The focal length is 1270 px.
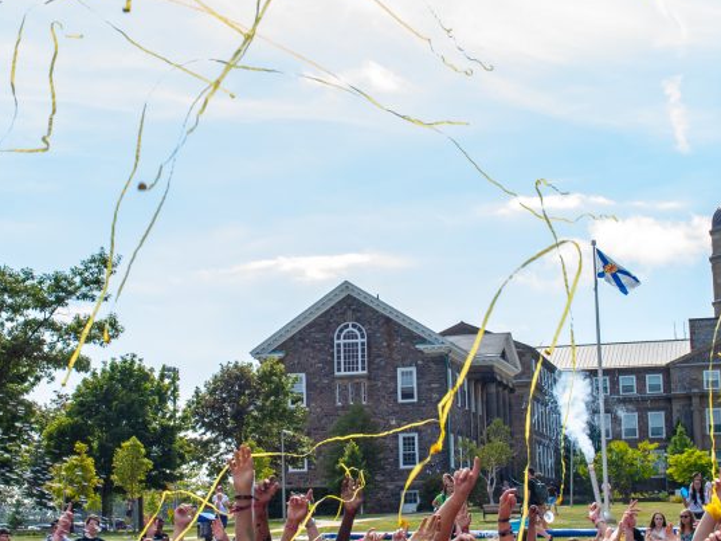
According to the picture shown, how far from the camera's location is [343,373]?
69020 mm

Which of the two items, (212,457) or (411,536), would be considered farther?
(212,457)

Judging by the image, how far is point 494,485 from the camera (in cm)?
6673

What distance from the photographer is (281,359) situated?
63.1 meters

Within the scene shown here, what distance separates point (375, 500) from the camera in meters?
64.5

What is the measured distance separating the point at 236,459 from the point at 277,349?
63.8 meters

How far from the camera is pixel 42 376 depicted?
53.0m

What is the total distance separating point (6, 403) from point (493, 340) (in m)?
33.8

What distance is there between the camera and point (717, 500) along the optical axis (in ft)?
27.8

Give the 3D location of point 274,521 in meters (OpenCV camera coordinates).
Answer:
(-3.44, 10.04, 50.11)

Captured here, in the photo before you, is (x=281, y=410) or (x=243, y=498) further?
(x=281, y=410)

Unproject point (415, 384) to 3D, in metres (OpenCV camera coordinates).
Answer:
(2.97, 6.22, 68.62)

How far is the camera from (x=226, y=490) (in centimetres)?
4027

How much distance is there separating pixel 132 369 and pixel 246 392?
20.1ft

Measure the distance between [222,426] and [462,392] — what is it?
1633cm

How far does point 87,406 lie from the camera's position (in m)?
61.2

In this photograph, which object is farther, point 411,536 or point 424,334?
point 424,334

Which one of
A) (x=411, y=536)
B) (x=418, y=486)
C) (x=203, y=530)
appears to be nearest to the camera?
(x=411, y=536)

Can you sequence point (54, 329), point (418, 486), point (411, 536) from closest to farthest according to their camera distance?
point (411, 536) → point (54, 329) → point (418, 486)

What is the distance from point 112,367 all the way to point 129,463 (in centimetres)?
1000

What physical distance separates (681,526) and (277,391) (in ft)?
110

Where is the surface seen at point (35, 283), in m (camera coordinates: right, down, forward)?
(-13.23, 0.57, 51.46)

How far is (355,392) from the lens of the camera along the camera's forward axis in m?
68.6
